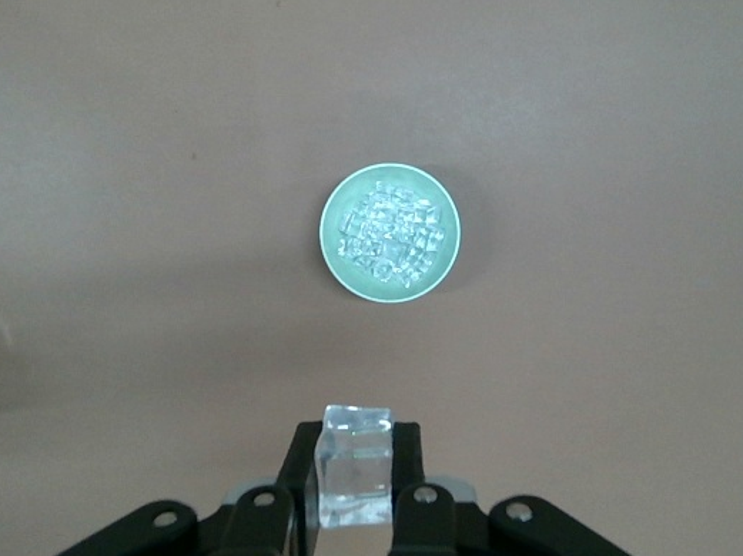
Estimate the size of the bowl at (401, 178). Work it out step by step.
True span ≈ 13.7 cm
Edges: (390, 163), (390, 302)
Span in the image = 302 - 163 = 139 px
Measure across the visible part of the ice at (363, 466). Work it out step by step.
True span ≈ 1.9 cm
Edges: (317, 466), (391, 467)
Span in the image = √((391 - 317)² + (467 - 466)²) = 74 px
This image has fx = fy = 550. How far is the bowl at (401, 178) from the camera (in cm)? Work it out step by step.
Distance = focal length · true span / span in the image = 550 · 13.7 / 139 = 54.2 cm
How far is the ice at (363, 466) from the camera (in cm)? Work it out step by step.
Distance = focal length · true span / span in the image = 550 · 1.9 / 74 = 14.1 cm
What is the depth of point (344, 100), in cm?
56.1
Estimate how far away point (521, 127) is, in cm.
56.5
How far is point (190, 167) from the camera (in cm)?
56.9
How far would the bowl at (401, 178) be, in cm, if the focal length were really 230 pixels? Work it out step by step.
Distance = focal length · true span / span in the image = 230 · 13.7 / 139 = 22.7 cm
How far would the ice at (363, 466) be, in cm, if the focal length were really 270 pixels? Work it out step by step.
Distance = focal length · true span / span in the image = 270 · 1.9 / 74 = 6.9 cm
